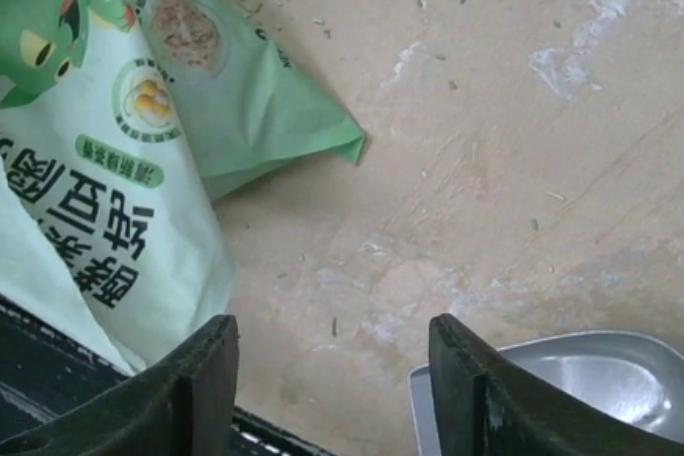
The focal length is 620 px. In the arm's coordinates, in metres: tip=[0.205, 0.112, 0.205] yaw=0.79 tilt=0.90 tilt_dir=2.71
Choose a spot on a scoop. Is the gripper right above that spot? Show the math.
Scoop: at (628, 375)
Spot straight below the gripper: (483, 264)
Offset right in the picture: about 0.072 m
Offset up in the picture: about -0.054 m
Picture right, in the arm's axes = (cos(yaw), sin(yaw)) = (cos(0.79), sin(0.79)) = (0.704, 0.710)
Picture up, in the arm's axes = (-sin(yaw), cos(yaw)) = (-0.710, 0.704)
Move = offset right * picture right + offset up * picture up = 0.072 * (0.704, 0.710) + (-0.054) * (-0.710, 0.704) = (0.089, 0.013) m
New position = tip + move = (0.205, 0.112) + (0.089, 0.013) = (0.294, 0.125) m
Length of the move = sqrt(0.089^2 + 0.013^2) = 0.090 m
Lined up (within 0.02 m)? 0.090 >= 0.02, so no
